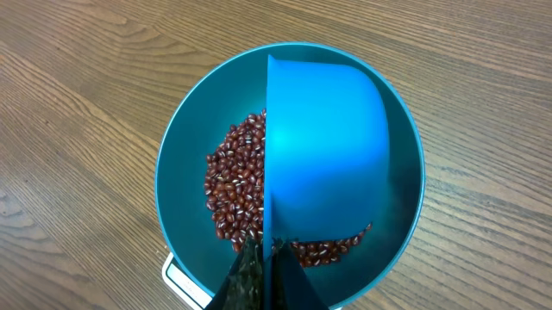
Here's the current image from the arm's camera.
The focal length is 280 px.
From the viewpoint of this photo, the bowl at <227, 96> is 22 centimetres away.
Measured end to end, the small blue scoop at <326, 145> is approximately 7 centimetres.
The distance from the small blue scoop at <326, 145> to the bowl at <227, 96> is 14 centimetres.
